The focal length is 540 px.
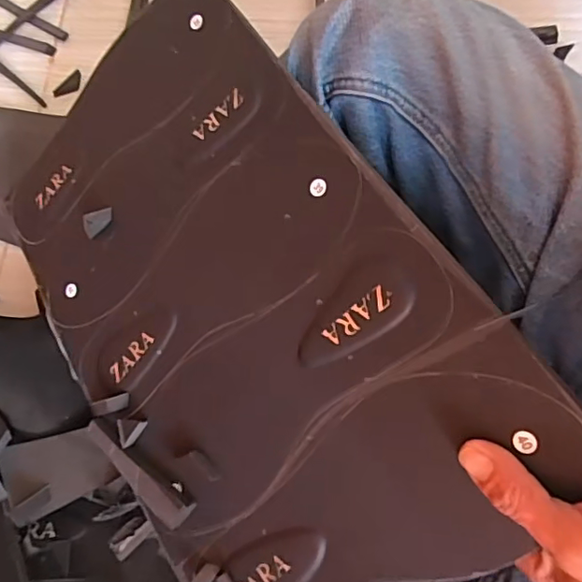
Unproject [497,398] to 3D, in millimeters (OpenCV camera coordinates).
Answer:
(100, 52, 266)

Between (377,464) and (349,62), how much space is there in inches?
9.81

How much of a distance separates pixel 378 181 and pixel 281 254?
73mm

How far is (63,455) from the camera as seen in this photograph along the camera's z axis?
415mm

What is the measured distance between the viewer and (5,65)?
584 millimetres

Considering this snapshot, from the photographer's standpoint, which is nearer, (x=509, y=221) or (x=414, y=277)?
(x=414, y=277)

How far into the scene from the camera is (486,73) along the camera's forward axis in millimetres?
345

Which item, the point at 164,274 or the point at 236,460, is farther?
the point at 164,274

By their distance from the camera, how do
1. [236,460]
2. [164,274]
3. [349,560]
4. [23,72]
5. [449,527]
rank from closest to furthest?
[449,527], [349,560], [236,460], [164,274], [23,72]

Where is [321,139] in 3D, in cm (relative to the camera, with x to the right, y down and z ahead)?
(1.8, -9.0, 32.3)

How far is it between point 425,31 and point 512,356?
213mm

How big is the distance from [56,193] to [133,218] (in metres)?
0.093

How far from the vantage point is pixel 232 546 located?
339mm

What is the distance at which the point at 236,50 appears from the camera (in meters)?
0.369

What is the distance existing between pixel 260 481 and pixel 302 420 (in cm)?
4.9

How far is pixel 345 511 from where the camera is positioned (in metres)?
0.308

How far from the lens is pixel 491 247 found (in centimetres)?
38.1

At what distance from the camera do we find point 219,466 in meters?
0.346

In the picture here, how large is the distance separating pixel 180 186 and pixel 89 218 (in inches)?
3.15

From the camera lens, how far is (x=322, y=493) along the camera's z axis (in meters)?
0.315

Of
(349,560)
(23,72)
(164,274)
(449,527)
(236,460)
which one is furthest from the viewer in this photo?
(23,72)

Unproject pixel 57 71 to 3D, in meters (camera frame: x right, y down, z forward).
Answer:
(-0.252, -0.237, 0.579)

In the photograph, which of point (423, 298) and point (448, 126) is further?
point (448, 126)
